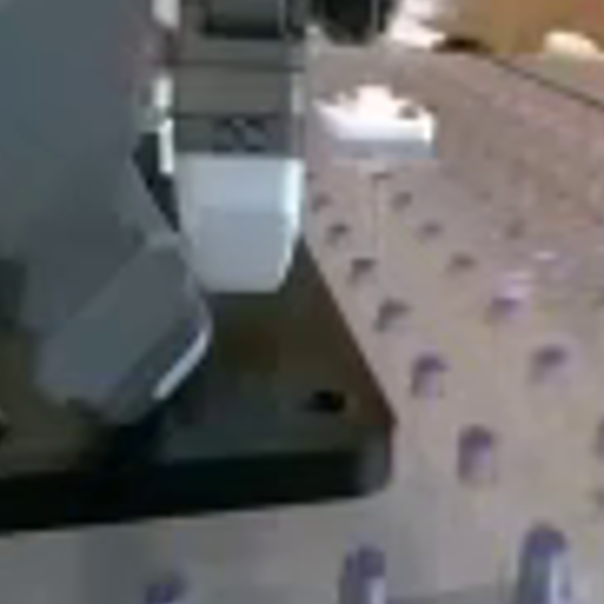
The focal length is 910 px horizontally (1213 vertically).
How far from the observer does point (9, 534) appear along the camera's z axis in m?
0.120

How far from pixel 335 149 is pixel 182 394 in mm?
186

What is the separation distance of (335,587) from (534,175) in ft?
0.665

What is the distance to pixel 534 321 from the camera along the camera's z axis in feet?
0.605

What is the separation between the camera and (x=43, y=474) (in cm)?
11.9

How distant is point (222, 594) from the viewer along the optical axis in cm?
11.1

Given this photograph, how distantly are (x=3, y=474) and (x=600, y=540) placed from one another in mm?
77

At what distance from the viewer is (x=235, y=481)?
124 millimetres

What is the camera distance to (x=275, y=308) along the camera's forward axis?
0.147m

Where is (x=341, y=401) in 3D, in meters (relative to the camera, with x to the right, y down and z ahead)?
(0.006, 0.011, 0.138)

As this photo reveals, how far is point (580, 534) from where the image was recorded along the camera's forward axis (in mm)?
122

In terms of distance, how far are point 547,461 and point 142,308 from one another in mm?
68

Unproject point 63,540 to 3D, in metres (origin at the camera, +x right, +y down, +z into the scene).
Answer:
(-0.030, 0.022, 0.120)

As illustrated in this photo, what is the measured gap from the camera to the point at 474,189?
27.4cm

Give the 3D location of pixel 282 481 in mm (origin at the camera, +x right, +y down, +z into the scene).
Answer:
(-2, 18, 125)

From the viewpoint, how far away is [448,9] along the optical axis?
1.322 m

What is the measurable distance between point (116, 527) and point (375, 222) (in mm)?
133
